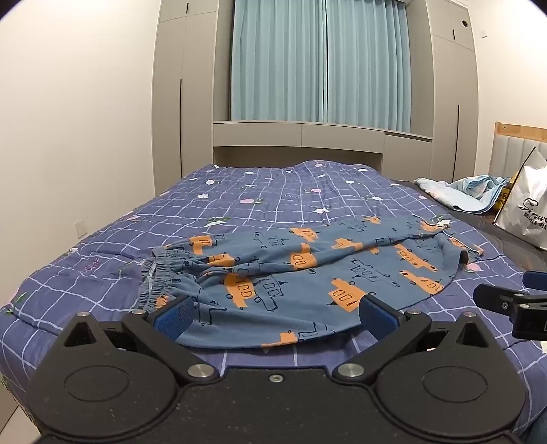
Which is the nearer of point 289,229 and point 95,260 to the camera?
point 95,260

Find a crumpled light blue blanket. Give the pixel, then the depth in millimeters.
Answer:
(468,193), 1063 millimeters

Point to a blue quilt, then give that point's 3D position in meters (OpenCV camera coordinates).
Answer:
[260,205], at (-0.050, -0.090, 0.748)

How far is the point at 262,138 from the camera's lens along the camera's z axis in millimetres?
1895

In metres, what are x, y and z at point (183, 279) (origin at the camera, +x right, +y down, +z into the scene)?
(-0.124, 0.058, 0.323)

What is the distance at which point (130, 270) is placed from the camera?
14.30 inches

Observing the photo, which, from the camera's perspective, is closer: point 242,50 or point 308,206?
point 308,206

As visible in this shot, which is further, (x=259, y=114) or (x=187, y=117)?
(x=259, y=114)

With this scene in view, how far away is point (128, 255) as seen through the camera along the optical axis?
42.7 cm

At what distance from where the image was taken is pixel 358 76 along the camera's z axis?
2030 millimetres

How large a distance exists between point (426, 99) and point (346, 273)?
2294mm

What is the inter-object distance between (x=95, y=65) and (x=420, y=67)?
266.0cm

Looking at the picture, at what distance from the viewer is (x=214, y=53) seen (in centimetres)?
161.9

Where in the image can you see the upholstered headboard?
(513, 150)

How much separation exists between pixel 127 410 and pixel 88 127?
169.5cm

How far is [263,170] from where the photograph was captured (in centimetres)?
140.3

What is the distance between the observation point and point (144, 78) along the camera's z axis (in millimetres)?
1580

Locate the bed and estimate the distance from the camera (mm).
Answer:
(103,239), 480 mm

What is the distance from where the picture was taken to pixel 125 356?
59 millimetres

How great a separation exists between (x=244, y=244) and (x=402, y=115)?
8.057 ft

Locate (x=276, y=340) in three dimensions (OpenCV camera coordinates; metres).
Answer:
(-0.001, 0.105, 0.243)
